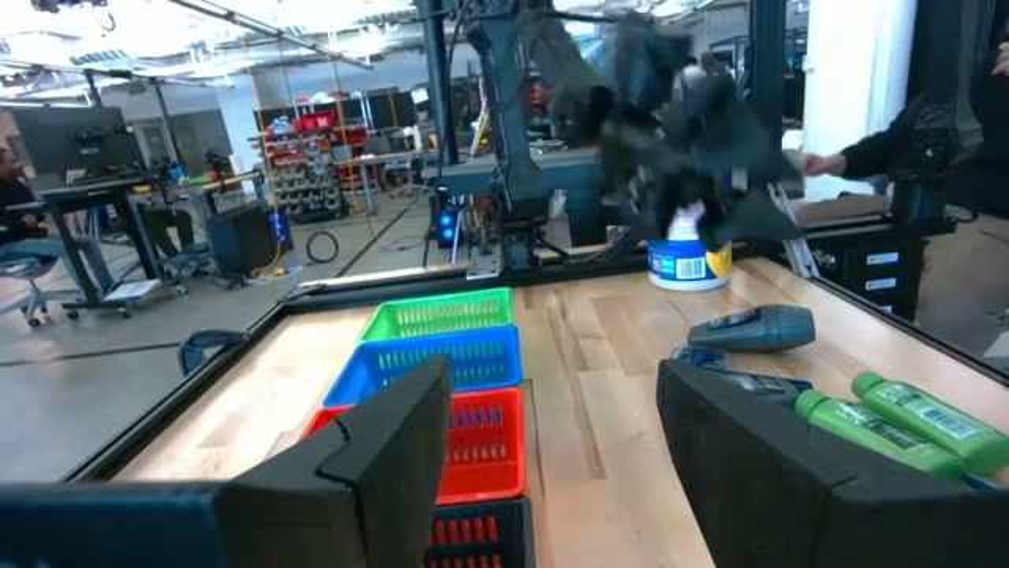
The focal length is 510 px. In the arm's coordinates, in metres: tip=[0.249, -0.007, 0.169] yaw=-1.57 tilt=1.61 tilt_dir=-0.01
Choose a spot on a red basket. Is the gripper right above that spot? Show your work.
Red basket: at (489, 431)
Going straight down, the gripper lands: below the picture
Error right in the picture ≈ -0.046 m
Error up in the picture ≈ 0.248 m
Picture right, in the arm's axes = (cos(yaw), sin(yaw)) = (cos(-1.57), sin(-1.57)) = (0.001, -1.000)
Picture up, in the arm's axes = (-sin(yaw), cos(yaw)) = (1.000, 0.001)
Move = error right × picture right + error up × picture up = -0.046 × (0.001, -1.000) + 0.248 × (1.000, 0.001) = (0.248, 0.046) m
Target = tip + move = (0.249, -0.007) + (0.248, 0.046) = (0.497, 0.039) m
Distance to move = √(0.248² + 0.046²) = 0.252 m
Lined up (within 0.02 m)? 0.252 ≥ 0.02, so no
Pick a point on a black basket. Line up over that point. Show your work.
Black basket: at (481, 530)
Going straight down, the gripper lands: below the picture
Error right in the picture ≈ -0.043 m
Error up in the picture ≈ 0.123 m
Picture right, in the arm's axes = (cos(yaw), sin(yaw)) = (cos(-1.57), sin(-1.57)) = (0.001, -1.000)
Picture up, in the arm's axes = (-sin(yaw), cos(yaw)) = (1.000, 0.001)
Move = error right × picture right + error up × picture up = -0.043 × (0.001, -1.000) + 0.123 × (1.000, 0.001) = (0.123, 0.043) m
Target = tip + move = (0.249, -0.007) + (0.123, 0.043) = (0.372, 0.036) m
Distance to move = √(0.123² + 0.043²) = 0.130 m
Lined up to begin with (within 0.02 m)? 0.130 ≥ 0.02, so no
